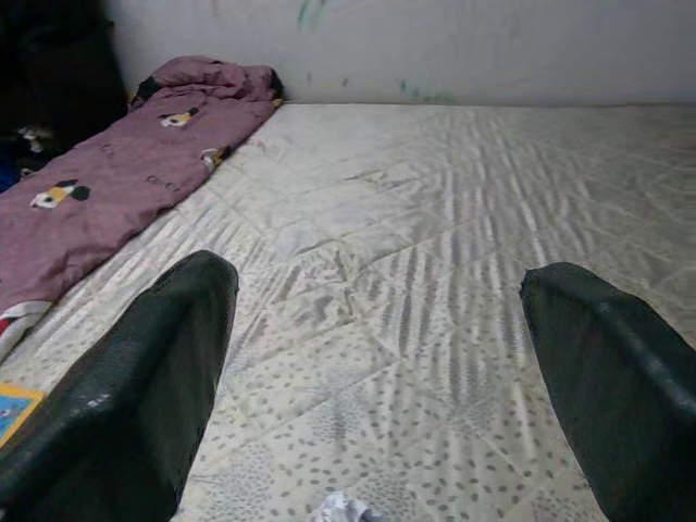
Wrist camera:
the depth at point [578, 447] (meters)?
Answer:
Around 0.082 m.
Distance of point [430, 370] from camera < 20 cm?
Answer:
No.
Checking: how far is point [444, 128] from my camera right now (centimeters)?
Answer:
It's 119.3 cm away.
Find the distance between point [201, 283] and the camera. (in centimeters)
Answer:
8.2 cm from the camera.
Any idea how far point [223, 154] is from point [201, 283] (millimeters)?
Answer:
That's roughly 1085 mm.
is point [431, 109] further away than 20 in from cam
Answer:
Yes.
